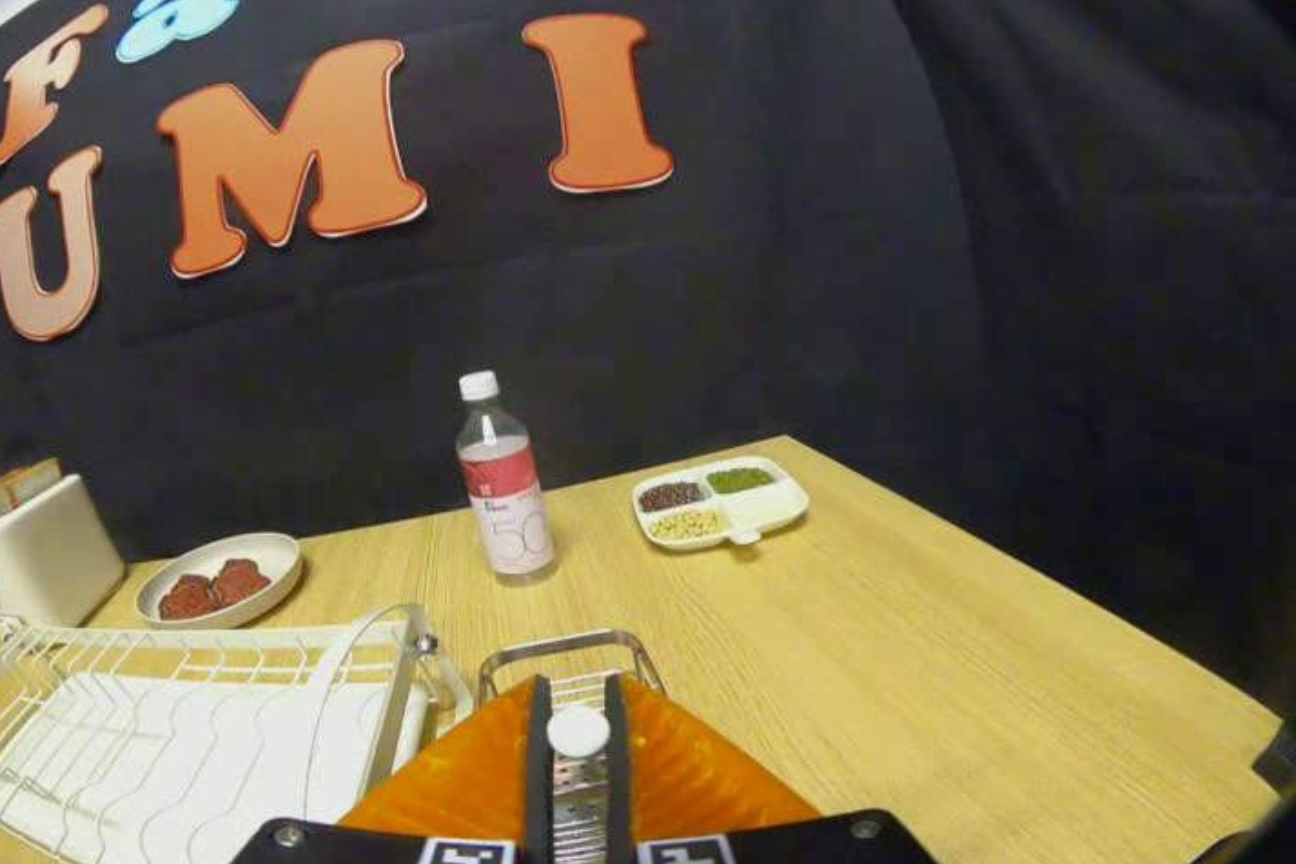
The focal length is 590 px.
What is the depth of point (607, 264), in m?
0.67
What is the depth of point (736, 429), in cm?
74.9
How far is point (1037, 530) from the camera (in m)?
0.69
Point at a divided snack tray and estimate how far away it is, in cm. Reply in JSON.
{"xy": [761, 509], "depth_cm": 48.0}
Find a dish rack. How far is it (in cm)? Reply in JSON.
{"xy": [124, 739], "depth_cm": 26.4}
